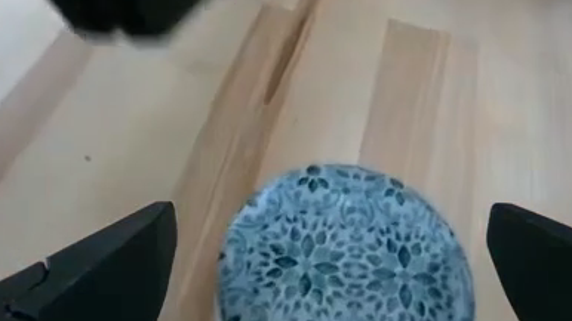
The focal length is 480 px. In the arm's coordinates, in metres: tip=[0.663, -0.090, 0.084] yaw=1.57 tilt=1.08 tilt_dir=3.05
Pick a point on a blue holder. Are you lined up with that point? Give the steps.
Blue holder: pixel (347, 275)
Where the gripper would land if lowered straight down: (326, 242)
Offset right in the picture ≈ 0.005 m
Offset up in the picture ≈ -0.008 m
Picture right, in the arm's axes = (cos(yaw), sin(yaw)) = (cos(1.57), sin(1.57)) = (0.001, 1.000)
Picture up, in the arm's axes = (-sin(yaw), cos(yaw)) = (-1.000, 0.001)
Move = offset right × picture right + offset up × picture up = 0.005 × (0.001, 1.000) + (-0.008) × (-1.000, 0.001) = (0.008, 0.005) m
Goal = tip + move = (0.663, -0.090) + (0.008, 0.005) = (0.671, -0.085) m
Length of the move = √(0.008² + 0.005²) = 0.009 m
Lined up (within 0.02 m)? 0.009 < 0.02, so yes
